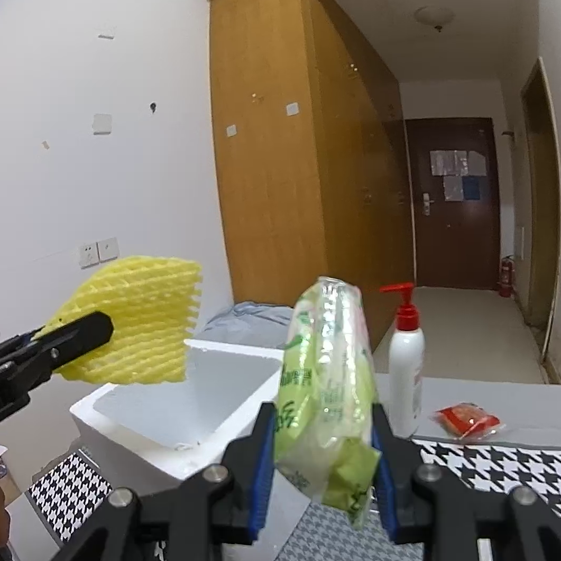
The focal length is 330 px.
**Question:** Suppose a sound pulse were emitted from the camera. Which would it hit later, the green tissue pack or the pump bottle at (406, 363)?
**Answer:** the pump bottle

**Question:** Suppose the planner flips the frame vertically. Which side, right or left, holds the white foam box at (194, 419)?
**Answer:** left

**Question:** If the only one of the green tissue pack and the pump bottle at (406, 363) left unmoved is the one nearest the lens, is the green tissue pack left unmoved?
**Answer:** yes

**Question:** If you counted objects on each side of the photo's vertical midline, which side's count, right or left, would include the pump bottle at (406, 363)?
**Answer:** right

